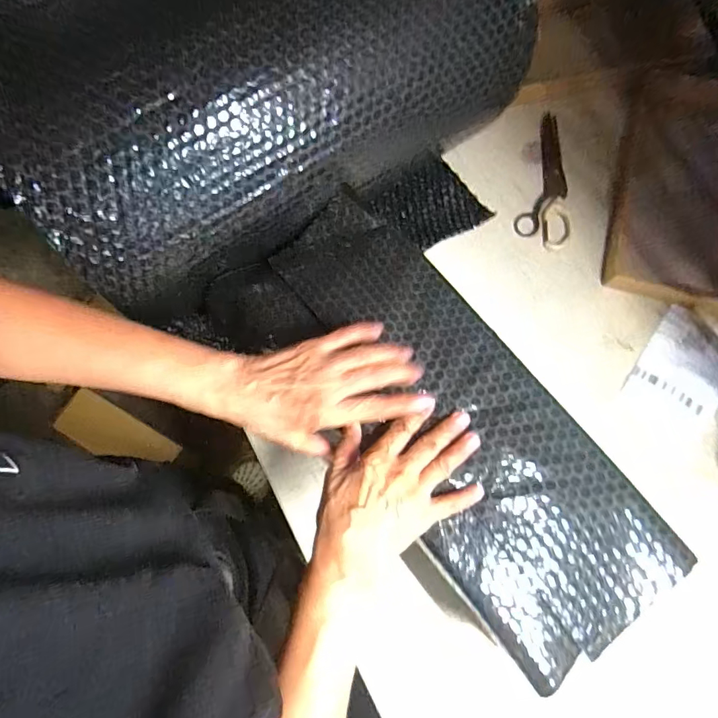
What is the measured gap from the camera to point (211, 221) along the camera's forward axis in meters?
0.413

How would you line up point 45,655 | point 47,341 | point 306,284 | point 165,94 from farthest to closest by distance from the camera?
1. point 306,284
2. point 165,94
3. point 47,341
4. point 45,655

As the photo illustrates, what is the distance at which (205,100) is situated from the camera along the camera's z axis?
366 mm

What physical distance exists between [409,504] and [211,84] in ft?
1.221

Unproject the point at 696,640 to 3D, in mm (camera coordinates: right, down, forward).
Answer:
(365, 305, 487)

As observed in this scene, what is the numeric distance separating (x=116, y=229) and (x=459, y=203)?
433mm

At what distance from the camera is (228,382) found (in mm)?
349

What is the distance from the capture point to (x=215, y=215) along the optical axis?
41.1 cm

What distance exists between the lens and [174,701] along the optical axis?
19.6cm

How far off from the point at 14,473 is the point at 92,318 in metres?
0.139

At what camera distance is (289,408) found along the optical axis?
1.154 feet

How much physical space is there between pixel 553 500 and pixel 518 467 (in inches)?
1.53

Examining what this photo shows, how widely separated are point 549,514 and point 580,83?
62.0 centimetres

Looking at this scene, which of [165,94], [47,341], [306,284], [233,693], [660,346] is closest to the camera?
[233,693]

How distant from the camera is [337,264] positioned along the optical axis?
453 mm

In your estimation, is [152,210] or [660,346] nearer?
[152,210]

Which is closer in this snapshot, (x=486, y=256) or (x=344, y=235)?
(x=344, y=235)

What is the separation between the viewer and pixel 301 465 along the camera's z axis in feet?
1.732

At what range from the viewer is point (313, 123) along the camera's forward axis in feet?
1.330

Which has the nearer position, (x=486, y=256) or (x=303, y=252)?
(x=303, y=252)

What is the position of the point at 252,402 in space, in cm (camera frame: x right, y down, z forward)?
(-8.3, 3.4, 35.4)

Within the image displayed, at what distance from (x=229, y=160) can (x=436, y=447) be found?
30.7 cm

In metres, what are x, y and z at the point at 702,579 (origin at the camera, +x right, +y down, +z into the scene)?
(0.380, 0.244, 0.499)
